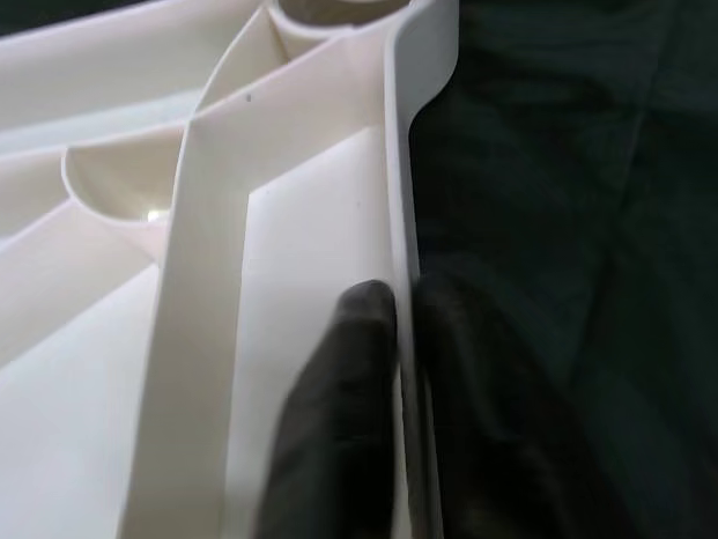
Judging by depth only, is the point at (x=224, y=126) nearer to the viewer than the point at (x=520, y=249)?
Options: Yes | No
No

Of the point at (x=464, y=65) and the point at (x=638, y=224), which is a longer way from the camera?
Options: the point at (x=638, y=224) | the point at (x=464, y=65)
the point at (x=464, y=65)

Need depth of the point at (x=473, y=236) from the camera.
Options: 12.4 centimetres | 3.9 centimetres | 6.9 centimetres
12.4 centimetres

